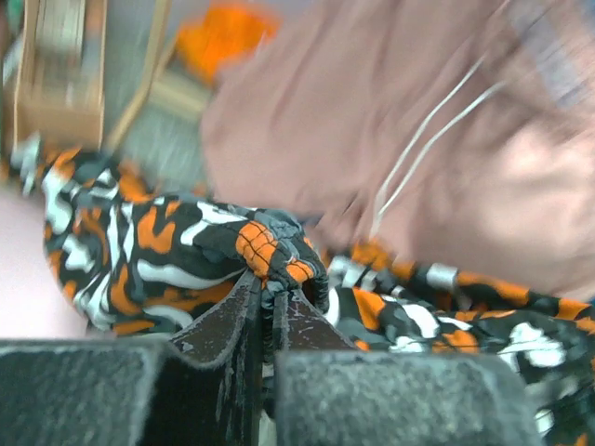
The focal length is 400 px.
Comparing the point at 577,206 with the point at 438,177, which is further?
the point at 438,177

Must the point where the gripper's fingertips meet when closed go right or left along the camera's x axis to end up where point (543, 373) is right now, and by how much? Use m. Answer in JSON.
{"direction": "right", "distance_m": 0.153}

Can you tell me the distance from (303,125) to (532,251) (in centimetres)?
33.2

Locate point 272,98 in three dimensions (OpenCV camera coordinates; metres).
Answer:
(-0.036, -0.180, 0.582)

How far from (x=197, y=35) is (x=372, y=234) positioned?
0.406m

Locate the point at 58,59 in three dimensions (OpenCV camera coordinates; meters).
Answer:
(-0.325, -0.222, 0.535)

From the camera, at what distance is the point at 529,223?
41.6 centimetres

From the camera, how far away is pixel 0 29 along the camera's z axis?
0.488 m

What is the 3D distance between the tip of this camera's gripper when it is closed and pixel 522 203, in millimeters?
363

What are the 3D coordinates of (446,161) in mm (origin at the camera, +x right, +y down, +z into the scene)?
(192, -80, 520)

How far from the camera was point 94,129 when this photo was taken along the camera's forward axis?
18.31 inches

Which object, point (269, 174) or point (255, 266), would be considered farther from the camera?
point (269, 174)

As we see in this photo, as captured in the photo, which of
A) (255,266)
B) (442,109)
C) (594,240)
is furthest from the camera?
(442,109)

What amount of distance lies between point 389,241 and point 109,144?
1.309 ft

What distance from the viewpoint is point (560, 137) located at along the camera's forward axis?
39.6 cm

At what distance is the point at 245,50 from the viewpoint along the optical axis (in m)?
0.627

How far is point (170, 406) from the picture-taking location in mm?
38

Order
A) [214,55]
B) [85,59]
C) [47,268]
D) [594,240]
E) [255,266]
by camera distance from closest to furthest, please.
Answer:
[255,266] → [594,240] → [47,268] → [85,59] → [214,55]

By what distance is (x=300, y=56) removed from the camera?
1.861ft

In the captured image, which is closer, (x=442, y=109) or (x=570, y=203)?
(x=570, y=203)

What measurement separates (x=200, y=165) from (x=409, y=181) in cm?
29.5

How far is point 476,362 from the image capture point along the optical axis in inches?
1.32

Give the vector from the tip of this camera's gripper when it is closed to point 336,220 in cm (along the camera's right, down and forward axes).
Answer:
(6.2, -2.2, 40.7)

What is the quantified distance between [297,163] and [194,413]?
550 mm

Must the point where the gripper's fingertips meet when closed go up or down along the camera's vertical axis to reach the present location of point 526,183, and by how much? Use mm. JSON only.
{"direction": "up", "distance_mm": 58}

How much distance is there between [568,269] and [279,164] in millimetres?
375

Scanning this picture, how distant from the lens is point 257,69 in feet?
1.859
